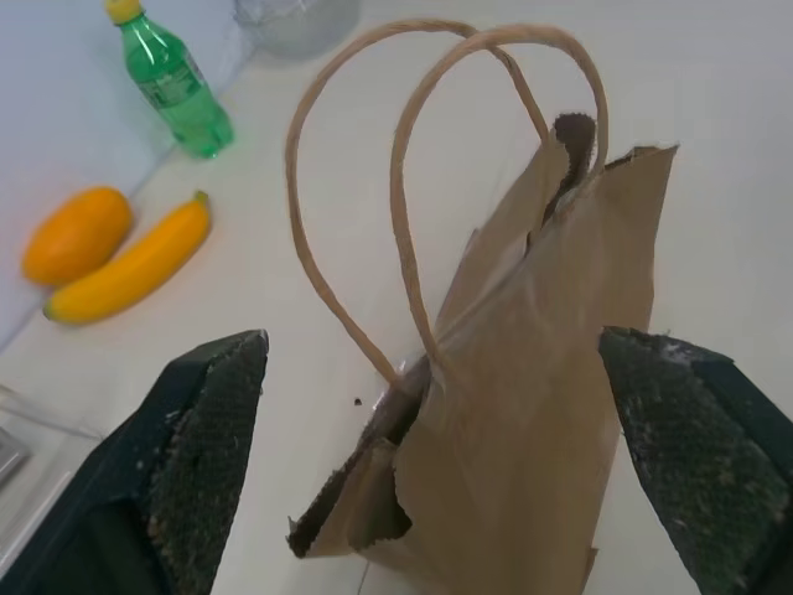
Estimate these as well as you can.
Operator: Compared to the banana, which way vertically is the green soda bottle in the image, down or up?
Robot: up
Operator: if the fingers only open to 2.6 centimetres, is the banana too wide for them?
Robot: yes
